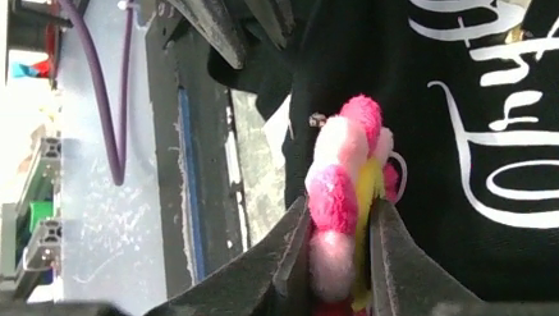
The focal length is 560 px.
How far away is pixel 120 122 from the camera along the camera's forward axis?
52.4 cm

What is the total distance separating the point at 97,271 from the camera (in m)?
0.575

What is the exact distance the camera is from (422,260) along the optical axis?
96 millimetres

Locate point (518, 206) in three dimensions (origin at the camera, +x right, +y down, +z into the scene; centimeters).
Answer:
(6.7, 1.4, 14.8)

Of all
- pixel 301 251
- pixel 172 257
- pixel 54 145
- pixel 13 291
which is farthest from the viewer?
pixel 13 291

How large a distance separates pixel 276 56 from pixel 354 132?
0.136 meters

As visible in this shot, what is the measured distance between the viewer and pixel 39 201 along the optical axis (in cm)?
89.1

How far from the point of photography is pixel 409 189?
0.183 m

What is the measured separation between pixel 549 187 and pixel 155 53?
1.212 ft

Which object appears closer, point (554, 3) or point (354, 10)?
point (554, 3)

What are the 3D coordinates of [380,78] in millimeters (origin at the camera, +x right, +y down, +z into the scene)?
(37, -29, 197)

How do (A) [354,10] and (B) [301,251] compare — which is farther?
(A) [354,10]

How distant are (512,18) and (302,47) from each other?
0.088 m

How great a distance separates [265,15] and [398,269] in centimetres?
9.4

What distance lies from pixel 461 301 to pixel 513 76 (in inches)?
3.78

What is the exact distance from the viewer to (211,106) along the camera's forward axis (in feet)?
1.169

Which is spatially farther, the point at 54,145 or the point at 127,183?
the point at 54,145

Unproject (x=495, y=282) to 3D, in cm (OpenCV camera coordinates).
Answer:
(6.2, 3.6, 15.2)

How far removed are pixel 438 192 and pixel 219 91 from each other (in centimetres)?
20.1

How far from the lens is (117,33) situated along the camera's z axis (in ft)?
1.886

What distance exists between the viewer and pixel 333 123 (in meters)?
0.136

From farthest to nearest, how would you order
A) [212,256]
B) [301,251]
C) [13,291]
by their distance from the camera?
[13,291]
[212,256]
[301,251]

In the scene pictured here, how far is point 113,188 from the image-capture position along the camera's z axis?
0.545 meters
